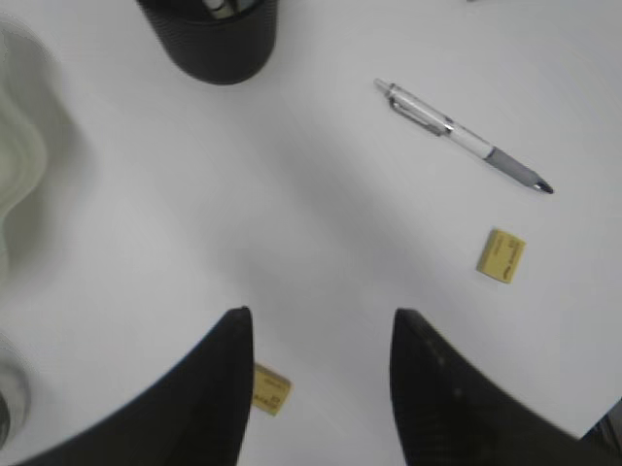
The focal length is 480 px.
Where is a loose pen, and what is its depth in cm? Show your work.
Pixel: (466, 141)
Opposite edges: (376, 85), (549, 194)
Apparent size = sqrt((549 - 376)^2 + (194 - 85)^2) = 204 px
Physical size ≈ 14.5 cm
Distance = focal length * physical size / apparent size = 480 * 14.5 / 204 = 34.1 cm
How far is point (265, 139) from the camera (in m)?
0.321
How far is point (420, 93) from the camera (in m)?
0.333
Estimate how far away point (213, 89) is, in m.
0.318
